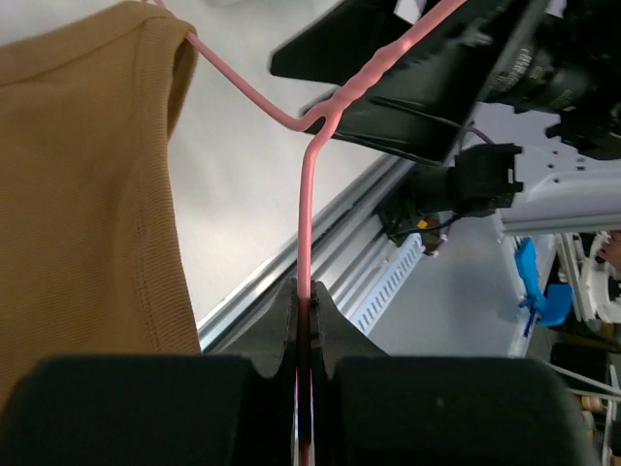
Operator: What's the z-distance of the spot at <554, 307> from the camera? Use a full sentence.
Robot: Judging by eye, the spot at <554, 307> is 93.0 centimetres from the camera.
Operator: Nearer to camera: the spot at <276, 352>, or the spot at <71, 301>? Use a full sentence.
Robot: Of the spot at <276, 352> and the spot at <71, 301>, the one in front from the camera's view is the spot at <276, 352>.
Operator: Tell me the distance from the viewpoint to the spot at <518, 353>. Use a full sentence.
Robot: The spot at <518, 353> appears at a camera distance of 85.2 centimetres.
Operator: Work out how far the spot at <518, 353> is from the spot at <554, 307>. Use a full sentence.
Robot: The actual distance between the spot at <518, 353> and the spot at <554, 307> is close to 17.8 centimetres.
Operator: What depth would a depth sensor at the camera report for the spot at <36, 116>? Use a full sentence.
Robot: The distance between the lens and the spot at <36, 116> is 21.7 centimetres.
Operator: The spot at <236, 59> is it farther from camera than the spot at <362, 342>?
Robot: yes
